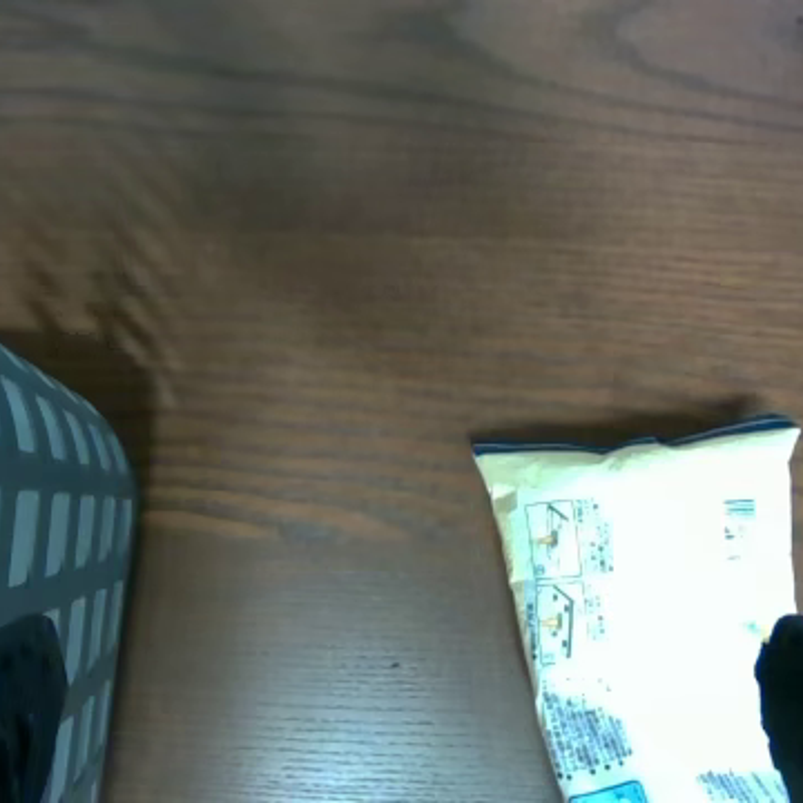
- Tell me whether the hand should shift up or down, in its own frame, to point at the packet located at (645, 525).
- Down.
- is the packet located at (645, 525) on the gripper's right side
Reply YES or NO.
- YES.
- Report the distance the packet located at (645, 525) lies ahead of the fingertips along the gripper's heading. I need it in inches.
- 6.5 inches.
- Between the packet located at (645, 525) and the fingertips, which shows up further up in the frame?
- The packet located at (645, 525).
